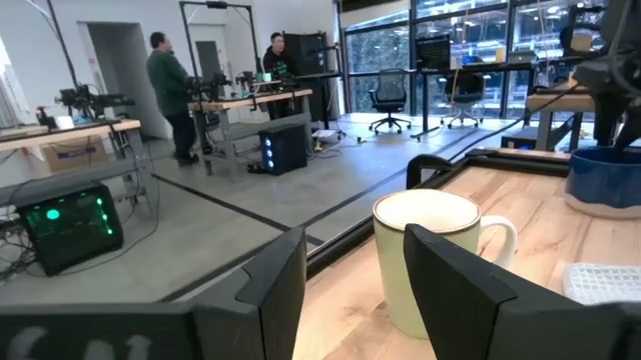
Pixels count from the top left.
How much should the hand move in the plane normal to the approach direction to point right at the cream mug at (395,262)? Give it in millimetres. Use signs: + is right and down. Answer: (52, 107)
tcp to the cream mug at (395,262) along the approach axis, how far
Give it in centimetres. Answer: 14.7
